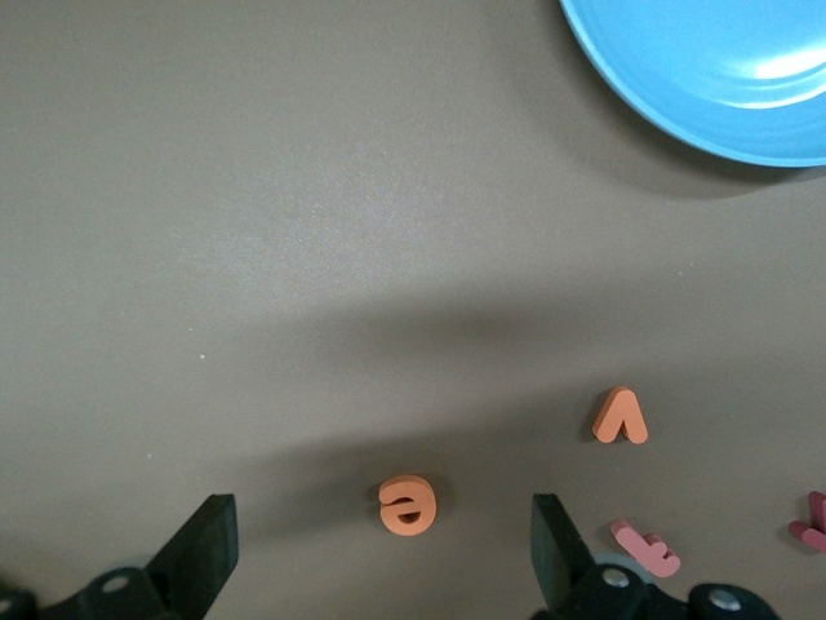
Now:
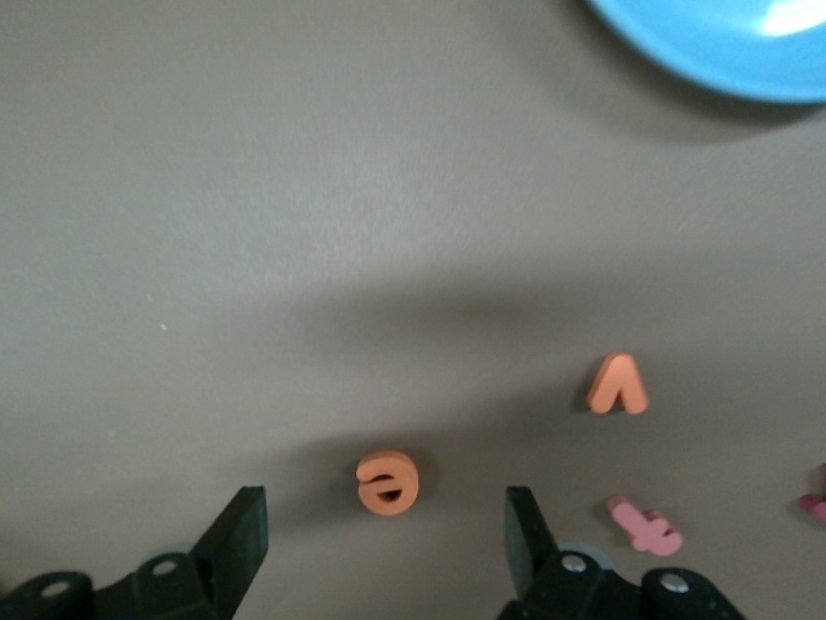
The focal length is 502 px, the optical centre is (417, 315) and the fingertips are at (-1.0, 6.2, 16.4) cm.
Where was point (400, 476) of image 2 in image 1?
[419, 499]
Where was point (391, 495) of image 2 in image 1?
[410, 517]
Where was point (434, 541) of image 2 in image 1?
[449, 560]
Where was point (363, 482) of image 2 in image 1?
[384, 504]
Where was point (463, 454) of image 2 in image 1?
[478, 478]
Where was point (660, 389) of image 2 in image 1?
[660, 422]
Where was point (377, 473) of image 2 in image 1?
[398, 496]
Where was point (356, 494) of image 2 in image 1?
[378, 515]
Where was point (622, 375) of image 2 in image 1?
[625, 408]
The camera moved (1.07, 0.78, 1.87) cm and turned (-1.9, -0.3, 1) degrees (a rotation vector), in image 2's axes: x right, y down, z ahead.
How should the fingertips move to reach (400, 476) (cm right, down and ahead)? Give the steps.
In image 1: (419, 499)
Lens distortion: small
With the camera's turn undone = (419, 499) rotated by (1.9, 0.3, -1) degrees = (425, 480)
Parallax in x = 425 - 400 = 25 px
Pixels from centre = 425 - 417 = 8 px
Depth = (focal length × move right - pixels from centre × move ahead) / parallax = (502 × 1.07 - 8 × 1.87) / 25 = (537.14 - 14.96) / 25 = 522.18 / 25 = 20.9 cm
Right of the camera = (x - centre x) × depth / focal length = (400 - 417) × 20.9 / 502 = -0.7 cm
Down from the camera = (y - centre y) × depth / focal length = (476 - 315) × 20.9 / 502 = 6.7 cm
From the fingertips = (right, down, depth) - fingertips = (-0.7, 6.7, 20.9) - (-1.0, 6.2, 16.4) = (0.3, 0.5, 4.5) cm
Between the fingers? no
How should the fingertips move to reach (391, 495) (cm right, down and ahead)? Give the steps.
In image 1: (410, 517)
Lens distortion: small
With the camera's turn undone = (410, 517) rotated by (1.9, 0.3, -1) degrees = (416, 498)
Parallax in x = 416 - 391 = 25 px
Pixels from centre = 416 - 417 = -1 px
Depth = (focal length × move right - pixels from centre × move ahead) / parallax = (502 × 1.07 - (-1) × 1.87) / 25 = (537.14 - (-1.87)) / 25 = 539.01 / 25 = 21.6 cm
Right of the camera = (x - centre x) × depth / focal length = (391 - 417) × 21.6 / 502 = -1.1 cm
Down from the camera = (y - centre y) × depth / focal length = (495 - 315) × 21.6 / 502 = 7.7 cm
From the fingertips = (right, down, depth) - fingertips = (-1.1, 7.7, 21.6) - (-1.0, 6.2, 16.4) = (-0.1, 1.5, 5.2) cm
Between the fingers? no
